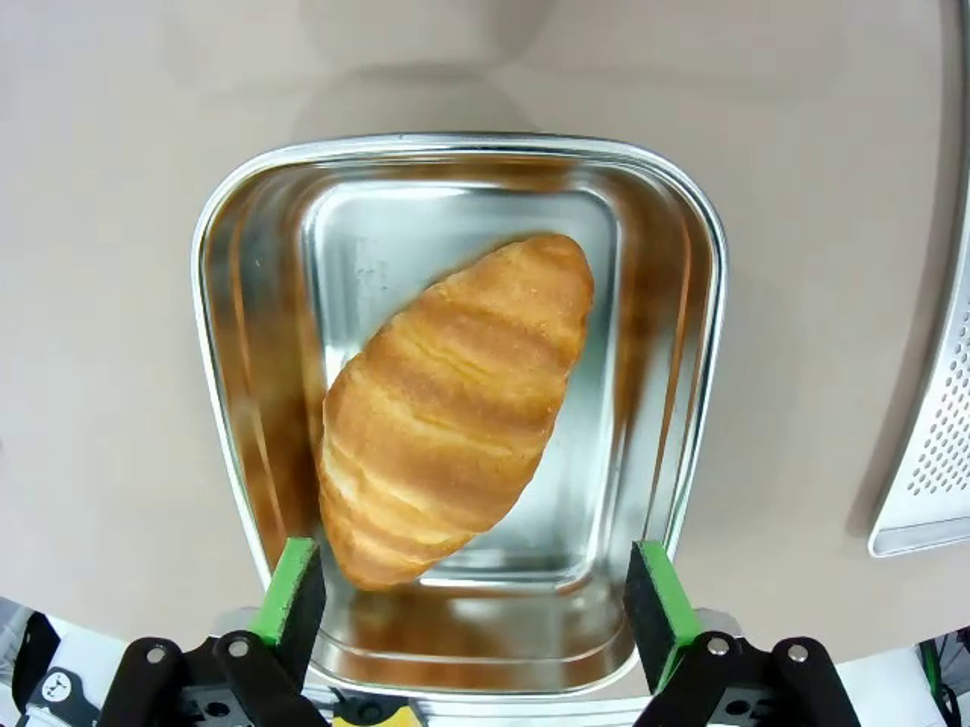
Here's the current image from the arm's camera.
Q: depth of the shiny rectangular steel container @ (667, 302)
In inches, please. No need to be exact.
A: I'd estimate 5 in.
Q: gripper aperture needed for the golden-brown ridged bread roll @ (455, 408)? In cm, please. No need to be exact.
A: About 6 cm.
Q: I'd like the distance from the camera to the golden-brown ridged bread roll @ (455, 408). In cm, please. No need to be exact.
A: It's roughly 14 cm from the lens.
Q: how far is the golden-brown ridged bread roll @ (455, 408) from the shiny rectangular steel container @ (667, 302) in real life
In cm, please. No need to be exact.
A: I'd say 6 cm.
